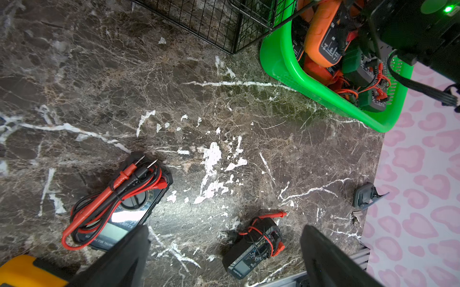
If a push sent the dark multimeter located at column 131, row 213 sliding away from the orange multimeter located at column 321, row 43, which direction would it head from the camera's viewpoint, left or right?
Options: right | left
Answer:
left
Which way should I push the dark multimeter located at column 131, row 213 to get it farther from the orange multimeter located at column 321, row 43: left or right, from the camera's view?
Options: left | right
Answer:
left
